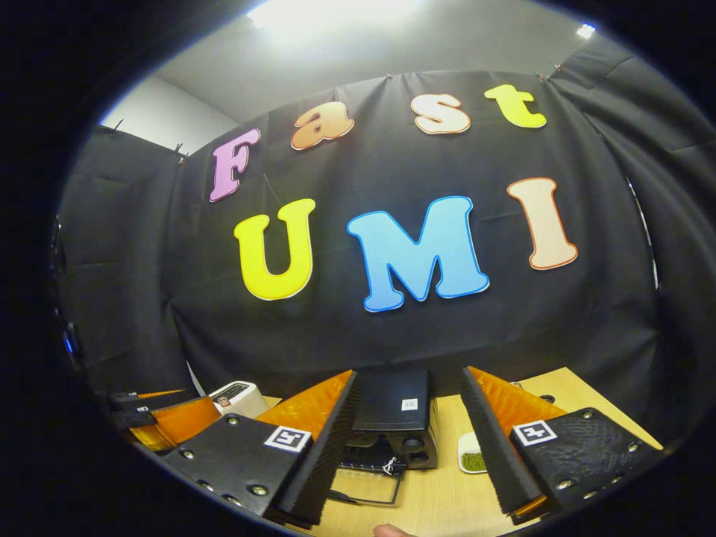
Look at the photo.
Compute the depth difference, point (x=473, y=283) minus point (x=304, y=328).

approx. -120 mm

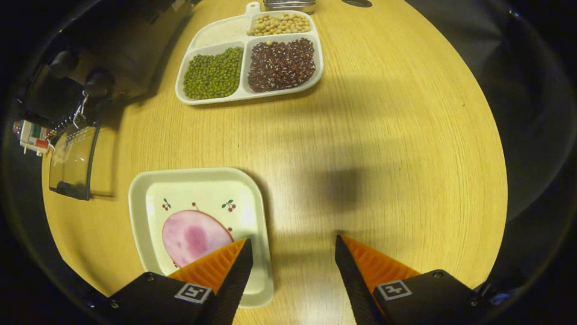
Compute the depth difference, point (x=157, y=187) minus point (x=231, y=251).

approx. 46 mm

